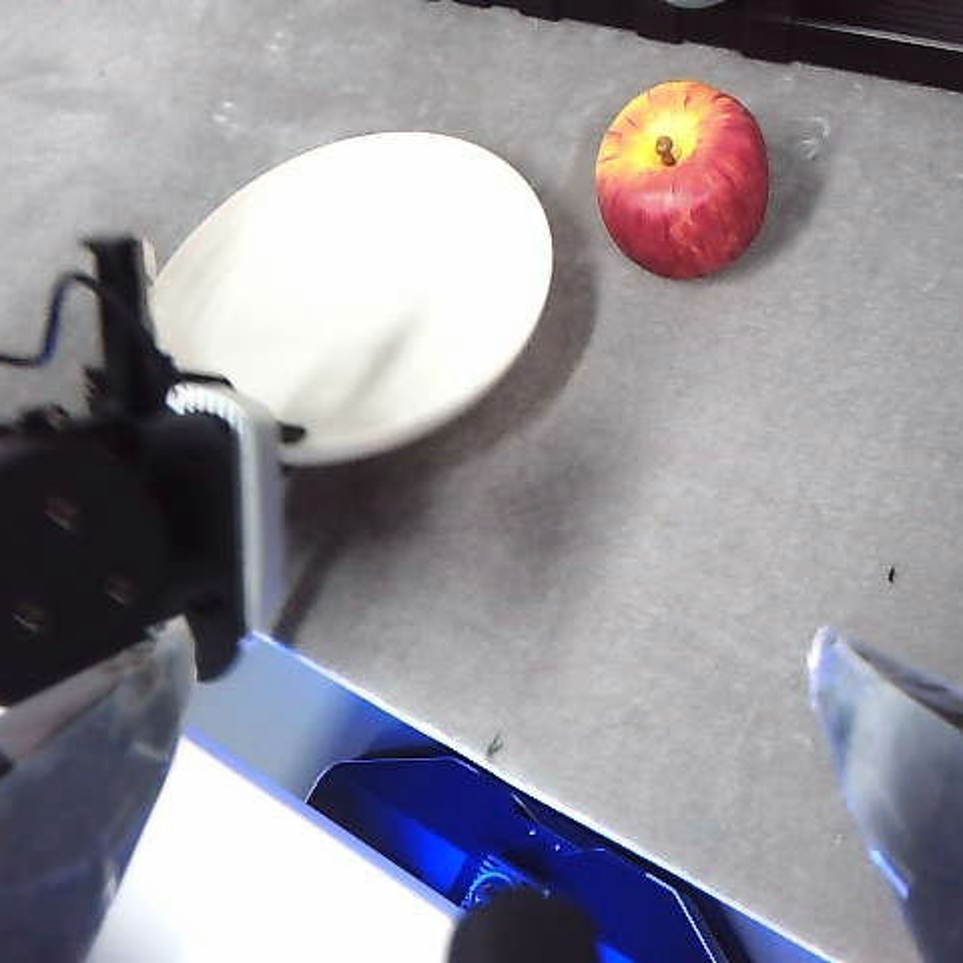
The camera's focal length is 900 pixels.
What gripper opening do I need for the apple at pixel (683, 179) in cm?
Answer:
6.8
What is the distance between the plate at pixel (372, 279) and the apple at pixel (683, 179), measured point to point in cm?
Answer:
17.4
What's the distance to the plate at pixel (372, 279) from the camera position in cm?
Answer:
45.5
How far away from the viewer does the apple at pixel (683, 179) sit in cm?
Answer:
34.7
